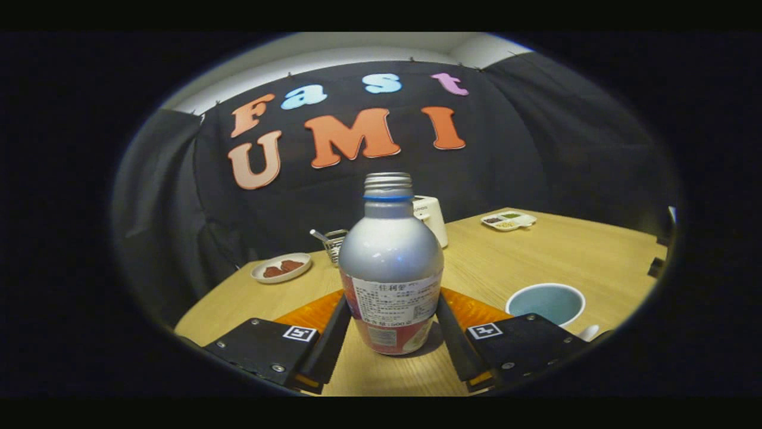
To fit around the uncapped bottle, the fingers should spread 6.0 cm.
